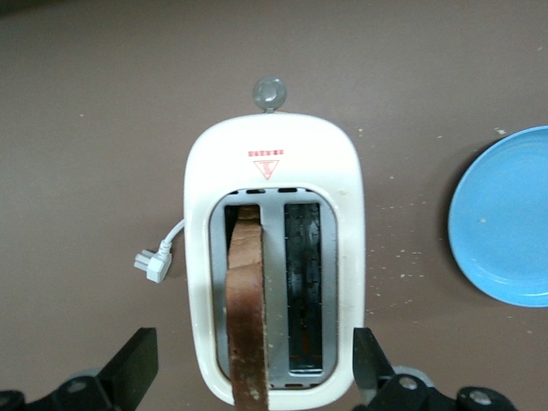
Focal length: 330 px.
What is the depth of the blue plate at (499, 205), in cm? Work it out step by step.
Real size ~ 17.5 cm
Opposite edges: (498, 141), (498, 299)
Size in pixels = 299 - 141 = 158 px
Depth = focal length * real size / size in pixels = 330 * 17.5 / 158 = 36.6 cm
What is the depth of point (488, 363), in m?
0.406
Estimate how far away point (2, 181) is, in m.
0.397
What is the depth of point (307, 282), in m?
0.241
